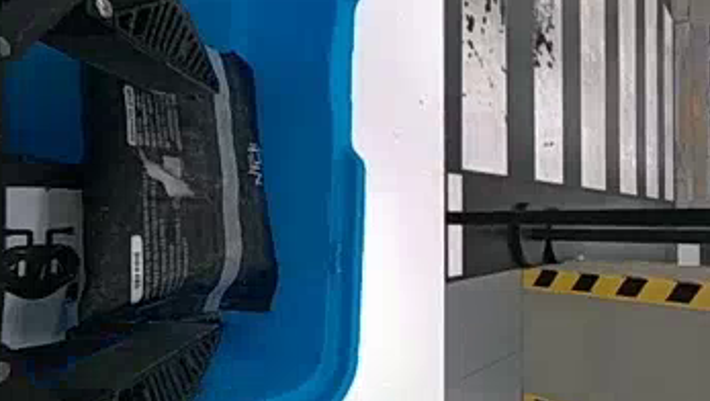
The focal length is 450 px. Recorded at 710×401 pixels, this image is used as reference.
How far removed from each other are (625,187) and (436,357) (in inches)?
153.32

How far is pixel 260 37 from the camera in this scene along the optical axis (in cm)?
24.0

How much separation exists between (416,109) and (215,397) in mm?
269

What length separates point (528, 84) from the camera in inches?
90.27

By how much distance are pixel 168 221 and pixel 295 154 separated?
7.3 cm

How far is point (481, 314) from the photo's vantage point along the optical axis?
6.313ft

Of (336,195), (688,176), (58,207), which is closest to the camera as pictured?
(58,207)

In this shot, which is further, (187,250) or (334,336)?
(334,336)

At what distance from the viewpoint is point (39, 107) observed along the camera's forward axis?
7.41 inches

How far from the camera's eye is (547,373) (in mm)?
2135

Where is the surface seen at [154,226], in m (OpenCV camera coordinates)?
(-0.073, 0.009, 0.166)

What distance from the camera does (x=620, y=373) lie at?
1882mm

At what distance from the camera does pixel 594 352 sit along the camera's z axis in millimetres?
1968

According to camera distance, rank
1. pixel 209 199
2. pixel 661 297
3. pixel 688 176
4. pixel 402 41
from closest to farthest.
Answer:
pixel 209 199 → pixel 402 41 → pixel 661 297 → pixel 688 176

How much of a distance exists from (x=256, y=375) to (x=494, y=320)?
6.520 ft

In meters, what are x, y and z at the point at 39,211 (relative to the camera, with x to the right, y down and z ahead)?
(-0.107, 0.004, 0.155)

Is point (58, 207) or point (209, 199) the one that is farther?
point (209, 199)

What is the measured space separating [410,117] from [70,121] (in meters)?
0.240

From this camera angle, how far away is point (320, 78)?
218 millimetres

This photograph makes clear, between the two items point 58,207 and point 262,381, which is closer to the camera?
point 58,207

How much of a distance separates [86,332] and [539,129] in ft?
8.254

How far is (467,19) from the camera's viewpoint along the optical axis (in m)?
1.874

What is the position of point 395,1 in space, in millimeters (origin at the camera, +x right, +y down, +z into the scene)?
(33, -159, 354)
